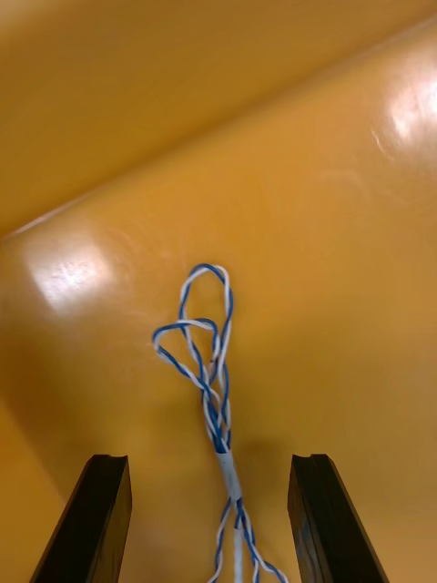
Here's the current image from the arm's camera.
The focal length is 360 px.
In this photo, of the surface at (240, 523) and the surface at (415, 117), the more distant one is the surface at (240, 523).
The distance between the lens and the surface at (389, 487) is 11.9cm.
The surface at (128, 314) is at a depth of 11.3cm.
The camera depth at the surface at (28, 316) is 11.6cm.
The distance from the surface at (116, 215) to the surface at (240, 523) is 11.0cm.
Between the surface at (389, 487) and the surface at (128, 314), the distance is 10.4cm.
The surface at (116, 215) appears at a camera distance of 10.7cm.
From the lens, the surface at (134, 291) is about 11.1cm away.
